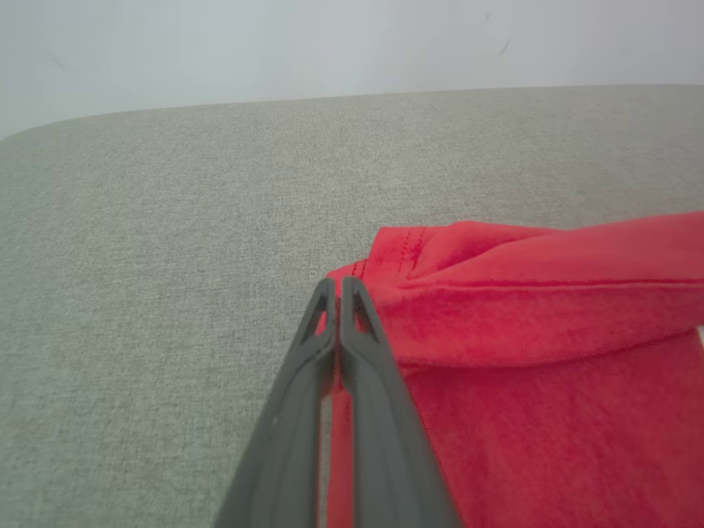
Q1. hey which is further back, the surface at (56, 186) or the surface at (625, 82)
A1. the surface at (625, 82)

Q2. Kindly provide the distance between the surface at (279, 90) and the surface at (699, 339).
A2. 48.7 cm

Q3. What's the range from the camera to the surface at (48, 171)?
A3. 23.9 cm

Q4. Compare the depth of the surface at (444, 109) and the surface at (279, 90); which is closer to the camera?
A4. the surface at (444, 109)

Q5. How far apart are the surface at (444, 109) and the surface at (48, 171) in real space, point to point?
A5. 30.2 cm

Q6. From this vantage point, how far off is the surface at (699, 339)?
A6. 13.5 cm

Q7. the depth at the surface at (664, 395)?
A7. 12.2 cm

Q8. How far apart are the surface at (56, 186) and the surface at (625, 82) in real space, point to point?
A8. 69.2 cm

